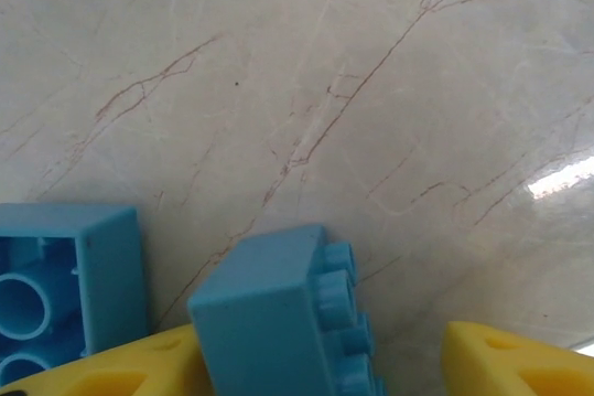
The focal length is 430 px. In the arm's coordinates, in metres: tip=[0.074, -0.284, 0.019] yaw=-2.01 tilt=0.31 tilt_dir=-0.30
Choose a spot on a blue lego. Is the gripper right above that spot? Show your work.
Blue lego: at (285, 340)
Where the gripper would land: (331, 345)
Offset right in the picture ≈ -0.006 m
Offset up in the picture ≈ 0.015 m
Picture right, in the arm's axes = (cos(yaw), sin(yaw)) = (cos(-2.01), sin(-2.01)) = (-0.425, -0.905)
Picture up, in the arm's axes = (-sin(yaw), cos(yaw)) = (0.905, -0.425)
Move = offset right · picture right + offset up · picture up = -0.006 · (-0.425, -0.905) + 0.015 · (0.905, -0.425) = (0.016, -0.001) m
New position = tip + move = (0.074, -0.284) + (0.016, -0.001) = (0.090, -0.285) m
Length of the move = √(0.016² + (-0.001)²) = 0.016 m
Lined up (within 0.02 m)? 0.016 < 0.02, so yes
